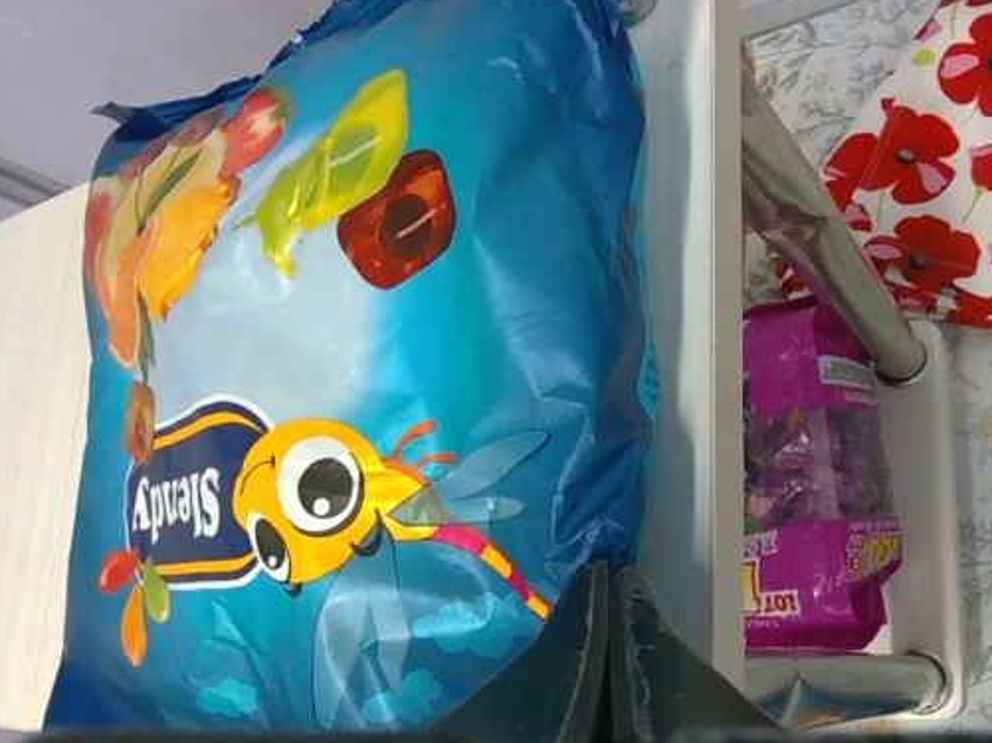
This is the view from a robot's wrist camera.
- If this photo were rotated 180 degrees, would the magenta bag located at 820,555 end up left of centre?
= yes
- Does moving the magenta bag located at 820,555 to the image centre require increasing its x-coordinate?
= no
